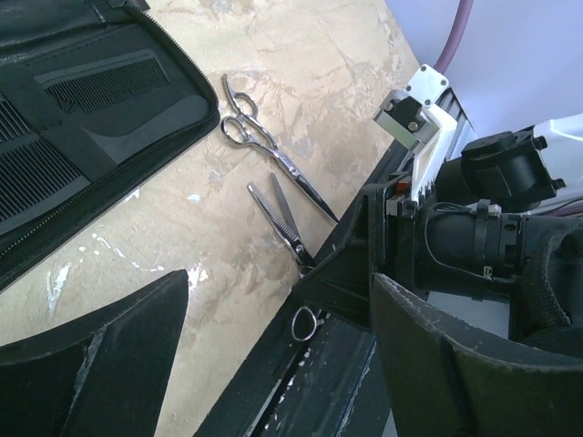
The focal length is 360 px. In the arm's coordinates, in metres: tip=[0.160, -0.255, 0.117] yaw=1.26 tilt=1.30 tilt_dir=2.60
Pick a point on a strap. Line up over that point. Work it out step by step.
Strap: pixel (21, 90)
Spot straight below the gripper: (175, 307)
Error right in the picture ≈ -0.105 m
Error up in the picture ≈ 0.103 m
Picture right, in the arm's axes = (cos(yaw), sin(yaw)) = (cos(1.26), sin(1.26)) = (0.306, 0.952)
Picture up, in the arm's axes = (-sin(yaw), cos(yaw)) = (-0.952, 0.306)
Move = error right · picture right + error up · picture up = -0.105 · (0.306, 0.952) + 0.103 · (-0.952, 0.306) = (-0.130, -0.068) m
New position = tip + move = (0.160, -0.255) + (-0.130, -0.068) = (0.030, -0.323) m
Length of the move = √((-0.130)² + (-0.068)²) = 0.147 m
Already lined up (within 0.02 m)? 0.147 ≥ 0.02, so no
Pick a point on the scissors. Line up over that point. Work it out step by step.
Scissors: pixel (243, 117)
Spot straight below the gripper: (175, 307)
Error right in the picture ≈ 0.038 m
Error up in the picture ≈ 0.161 m
Picture right, in the arm's axes = (cos(yaw), sin(yaw)) = (cos(1.26), sin(1.26)) = (0.306, 0.952)
Picture up, in the arm's axes = (-sin(yaw), cos(yaw)) = (-0.952, 0.306)
Move = error right · picture right + error up · picture up = 0.038 · (0.306, 0.952) + 0.161 · (-0.952, 0.306) = (-0.142, 0.085) m
New position = tip + move = (0.160, -0.255) + (-0.142, 0.085) = (0.018, -0.170) m
Length of the move = √((-0.142)² + 0.085²) = 0.165 m
Already lined up (within 0.02 m)? 0.165 ≥ 0.02, so no
